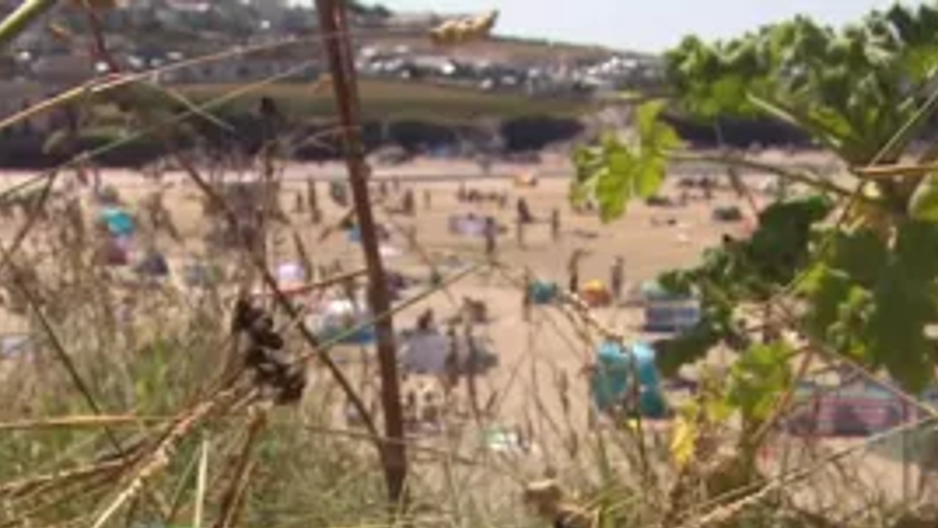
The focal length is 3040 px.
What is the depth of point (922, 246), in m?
1.33
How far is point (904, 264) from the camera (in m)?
1.34
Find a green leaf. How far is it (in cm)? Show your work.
Location: (904, 326)
Edges: (901, 267), (908, 389)
Size in the image = √((908 - 901)² + (389 - 267)²) = 122 px
Physical size ≈ 5.4 cm
Depth = focal length × physical size / size in the image = 3040 × 5.4 / 122 = 134.6 cm
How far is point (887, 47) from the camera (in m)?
1.41
